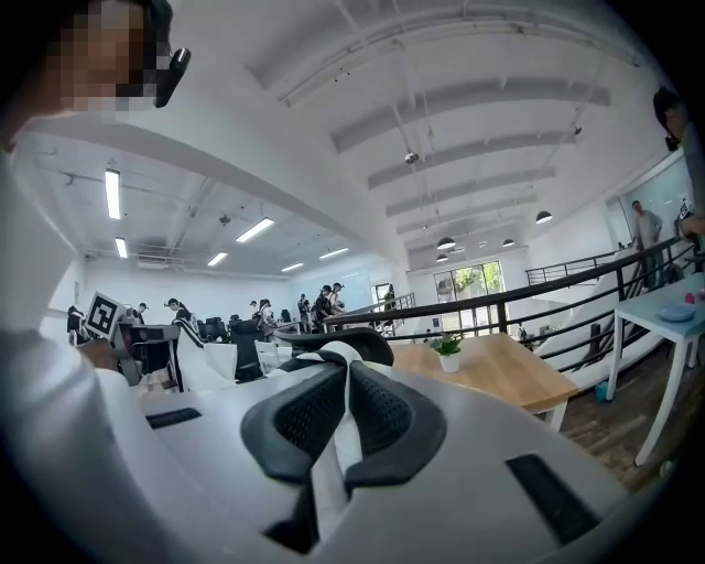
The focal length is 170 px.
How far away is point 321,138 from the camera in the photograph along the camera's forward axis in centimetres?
203.3

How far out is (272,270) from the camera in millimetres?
6370

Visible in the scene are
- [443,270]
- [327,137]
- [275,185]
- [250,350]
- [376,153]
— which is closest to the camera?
[275,185]

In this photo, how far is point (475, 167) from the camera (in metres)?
3.102

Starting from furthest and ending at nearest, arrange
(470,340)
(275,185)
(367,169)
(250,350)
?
(367,169) → (250,350) → (275,185) → (470,340)

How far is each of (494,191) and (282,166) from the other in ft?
19.107

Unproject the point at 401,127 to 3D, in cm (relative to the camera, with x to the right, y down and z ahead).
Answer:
(78.8, -227.4, 192.1)

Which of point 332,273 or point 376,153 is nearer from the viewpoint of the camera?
point 376,153

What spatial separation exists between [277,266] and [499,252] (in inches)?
353.29

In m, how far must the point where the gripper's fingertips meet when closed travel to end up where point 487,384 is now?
0.725

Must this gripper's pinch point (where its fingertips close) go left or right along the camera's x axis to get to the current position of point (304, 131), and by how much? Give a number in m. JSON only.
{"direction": "left", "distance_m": 0.565}

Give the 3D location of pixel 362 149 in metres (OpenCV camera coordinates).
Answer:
(0.261, -2.388, 2.608)

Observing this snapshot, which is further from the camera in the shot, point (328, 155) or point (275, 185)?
point (328, 155)

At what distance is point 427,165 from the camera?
3.027m

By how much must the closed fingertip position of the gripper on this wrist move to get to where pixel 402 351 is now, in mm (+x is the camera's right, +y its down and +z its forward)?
(403, 484, 1035)

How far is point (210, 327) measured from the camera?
4252 millimetres

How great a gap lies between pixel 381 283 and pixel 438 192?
135.99 inches

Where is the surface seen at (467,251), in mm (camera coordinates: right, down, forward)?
(4633, -1072, 5668)

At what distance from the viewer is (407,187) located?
12.966ft

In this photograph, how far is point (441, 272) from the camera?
19.297ft

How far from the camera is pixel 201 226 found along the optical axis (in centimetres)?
344.7

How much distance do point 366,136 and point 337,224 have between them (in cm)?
153.9

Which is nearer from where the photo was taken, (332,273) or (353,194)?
(353,194)

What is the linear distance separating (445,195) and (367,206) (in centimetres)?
262.9

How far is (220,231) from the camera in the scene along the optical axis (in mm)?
4068

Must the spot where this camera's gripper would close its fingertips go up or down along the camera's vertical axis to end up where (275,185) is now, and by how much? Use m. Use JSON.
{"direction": "up", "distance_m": 0.846}

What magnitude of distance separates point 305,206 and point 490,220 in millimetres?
6989
